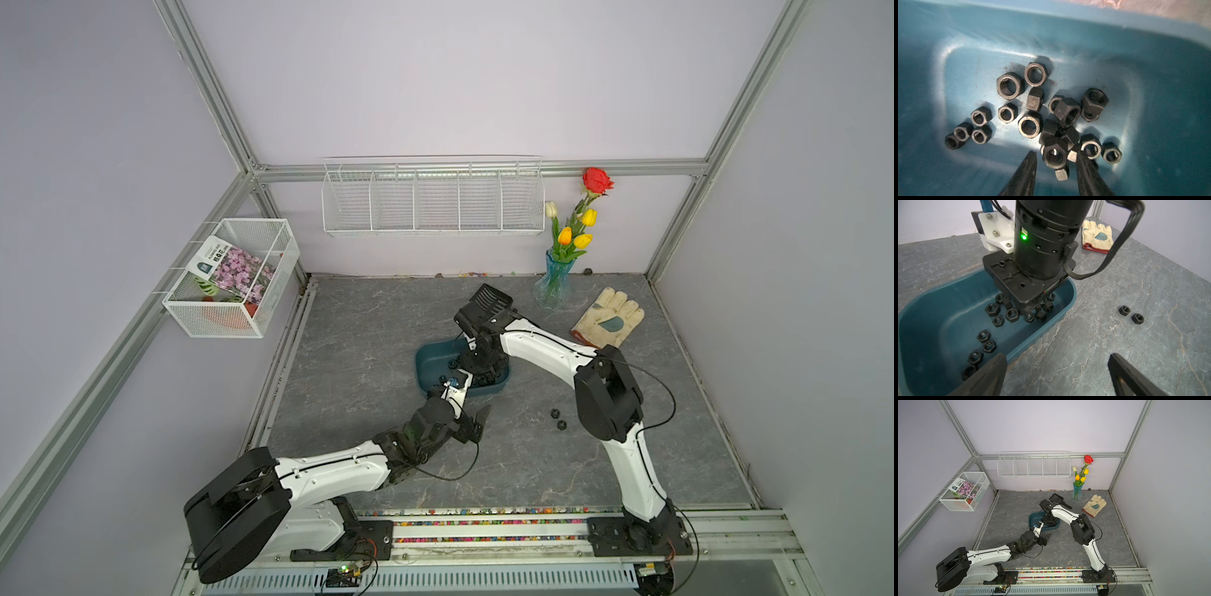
Q1. In this image, how far are the gripper's fingertips from the nut at x=1053, y=156? Use millimetres. Return JSON.
A1. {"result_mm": 3}

